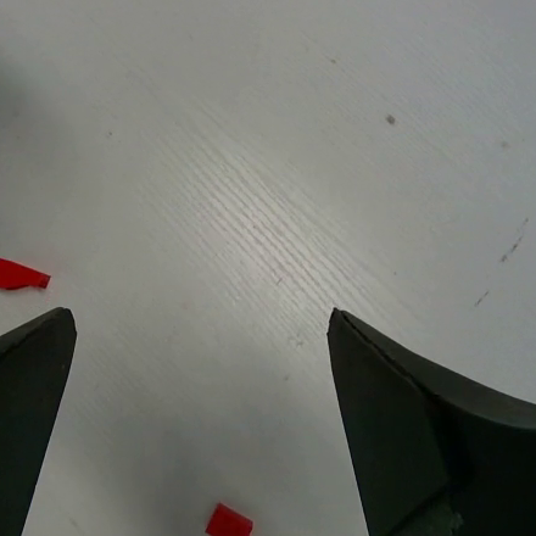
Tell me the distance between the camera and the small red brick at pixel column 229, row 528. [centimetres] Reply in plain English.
The distance from the camera to the small red brick at pixel column 229, row 528 is 28.1 cm.
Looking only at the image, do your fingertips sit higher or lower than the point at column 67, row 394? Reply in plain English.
In the image, the fingertips appear higher than the point at column 67, row 394.
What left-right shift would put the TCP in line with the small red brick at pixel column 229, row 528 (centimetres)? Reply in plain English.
Laterally, the small red brick at pixel column 229, row 528 lies away from the gripper tips by 1.2 cm to the right.
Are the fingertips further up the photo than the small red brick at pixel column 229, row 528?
Yes.
